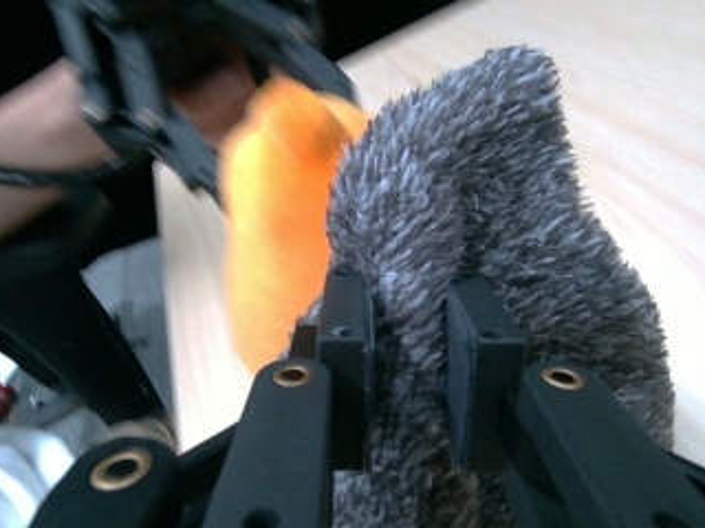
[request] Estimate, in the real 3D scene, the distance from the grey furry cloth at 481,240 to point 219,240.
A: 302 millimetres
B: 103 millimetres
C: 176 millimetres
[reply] A
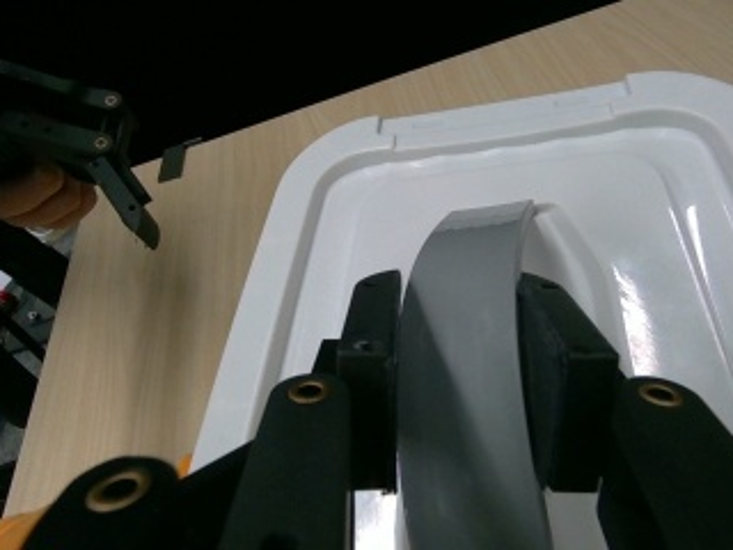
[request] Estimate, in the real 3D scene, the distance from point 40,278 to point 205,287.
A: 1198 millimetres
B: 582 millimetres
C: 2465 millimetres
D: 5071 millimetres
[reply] A
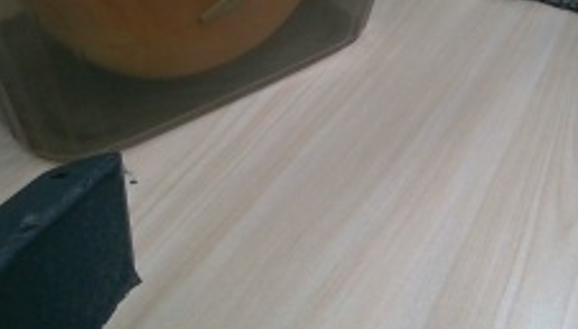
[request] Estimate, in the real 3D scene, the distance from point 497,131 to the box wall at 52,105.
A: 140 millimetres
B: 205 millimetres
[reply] B
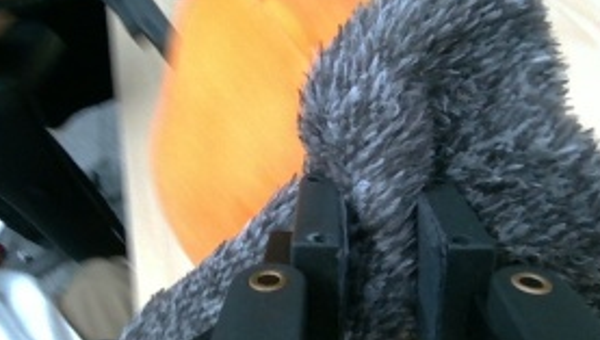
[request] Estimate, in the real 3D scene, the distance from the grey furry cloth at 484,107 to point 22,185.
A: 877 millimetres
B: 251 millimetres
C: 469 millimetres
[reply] C
